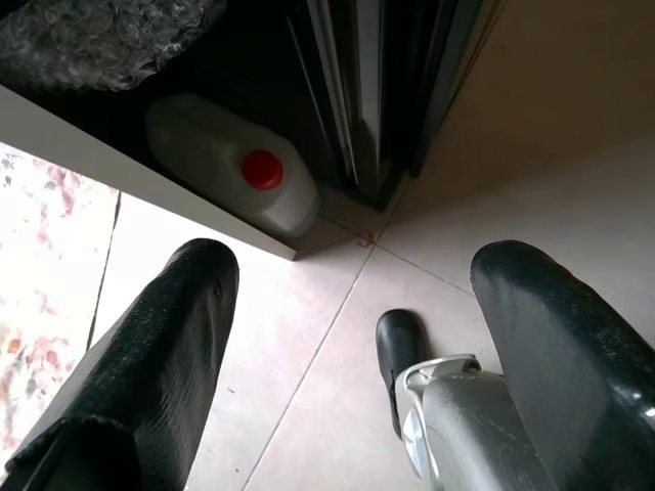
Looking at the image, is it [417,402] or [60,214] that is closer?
[417,402]

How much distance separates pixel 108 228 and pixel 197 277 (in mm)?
761

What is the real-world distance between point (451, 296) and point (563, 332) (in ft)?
1.946

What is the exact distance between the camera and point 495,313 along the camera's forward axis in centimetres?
9.4

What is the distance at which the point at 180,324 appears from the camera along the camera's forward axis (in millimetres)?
66

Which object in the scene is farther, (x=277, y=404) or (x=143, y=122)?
(x=277, y=404)

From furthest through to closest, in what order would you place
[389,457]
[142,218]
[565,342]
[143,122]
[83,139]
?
1. [142,218]
2. [389,457]
3. [143,122]
4. [83,139]
5. [565,342]

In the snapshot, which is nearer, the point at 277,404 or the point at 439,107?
the point at 439,107

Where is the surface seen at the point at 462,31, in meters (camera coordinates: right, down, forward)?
(0.088, -0.145, 0.276)

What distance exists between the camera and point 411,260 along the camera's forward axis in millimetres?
652

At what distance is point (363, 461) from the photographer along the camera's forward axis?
0.631m

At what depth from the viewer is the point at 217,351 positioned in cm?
8.7

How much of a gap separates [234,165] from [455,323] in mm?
401

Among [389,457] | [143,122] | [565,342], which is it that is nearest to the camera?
[565,342]

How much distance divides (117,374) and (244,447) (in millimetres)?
683

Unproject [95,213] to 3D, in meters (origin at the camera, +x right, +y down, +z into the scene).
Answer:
(-0.418, -0.064, 0.750)

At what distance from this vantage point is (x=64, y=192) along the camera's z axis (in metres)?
0.761

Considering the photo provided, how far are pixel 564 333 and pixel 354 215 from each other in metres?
0.606

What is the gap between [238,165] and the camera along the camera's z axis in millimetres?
447

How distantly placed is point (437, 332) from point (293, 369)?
23.1cm

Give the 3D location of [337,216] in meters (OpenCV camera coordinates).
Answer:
(0.013, -0.051, 0.673)

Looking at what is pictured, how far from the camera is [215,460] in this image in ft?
2.190

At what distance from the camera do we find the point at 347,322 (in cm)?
65.7
